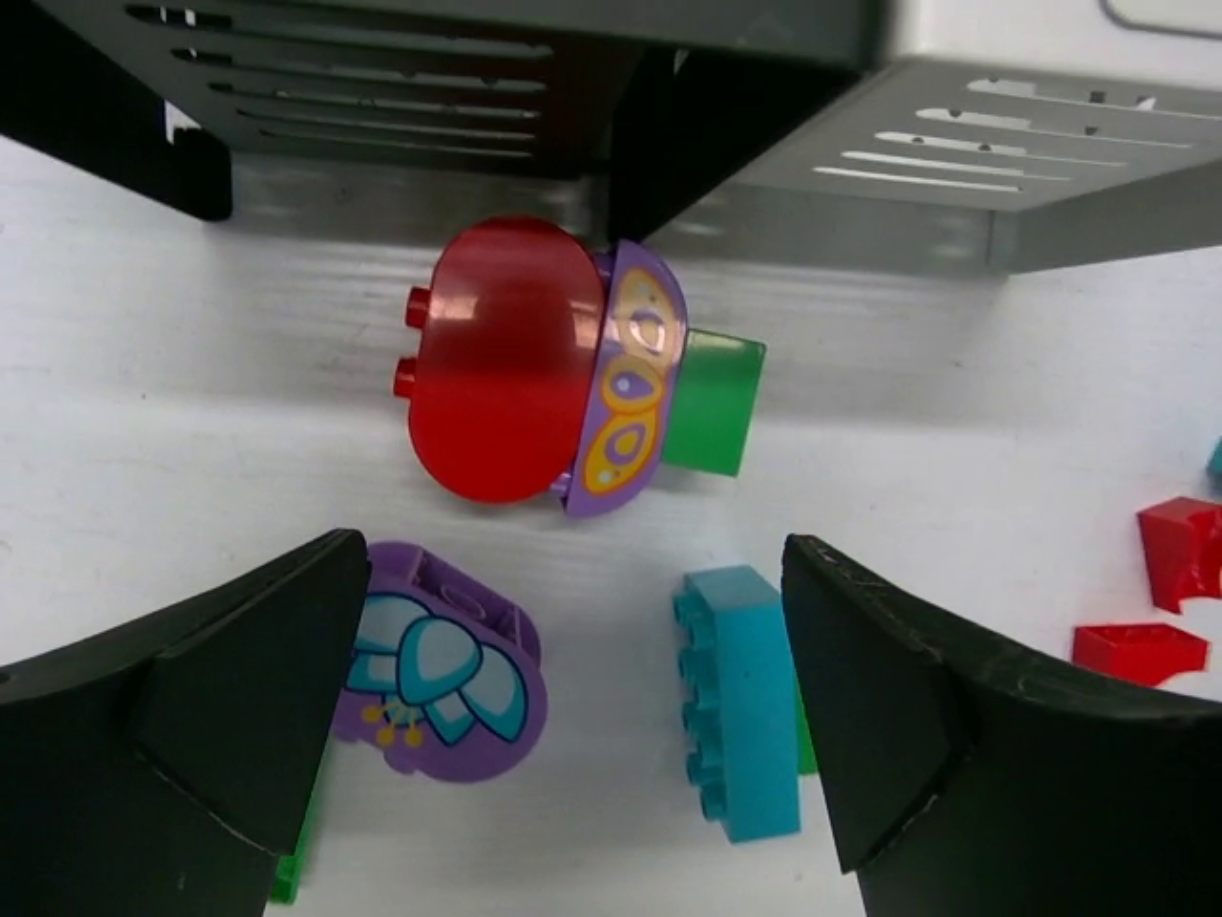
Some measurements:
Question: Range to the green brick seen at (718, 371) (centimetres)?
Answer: ~17.2 centimetres

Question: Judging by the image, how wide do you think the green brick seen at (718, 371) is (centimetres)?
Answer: ~1.8 centimetres

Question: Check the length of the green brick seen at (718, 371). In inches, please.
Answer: ~1.2 inches

